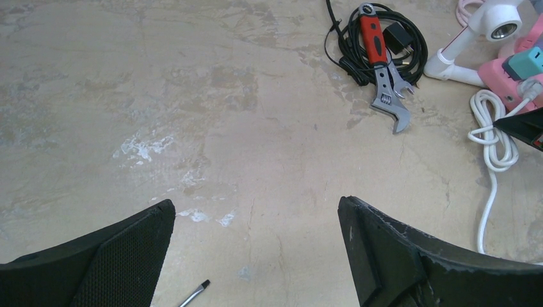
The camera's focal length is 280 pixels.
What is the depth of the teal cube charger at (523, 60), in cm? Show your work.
Actual size ≈ 4.2 cm
Edge pixels: (520, 52), (529, 76)
Size in the image = √((529 − 520)² + (76 − 52)²) = 26 px
Distance from the camera = focal length × actual size / size in the image = 280 × 4.2 / 26 = 45.2 cm
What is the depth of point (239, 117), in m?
0.41
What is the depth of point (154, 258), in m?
0.12
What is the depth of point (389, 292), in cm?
9.4
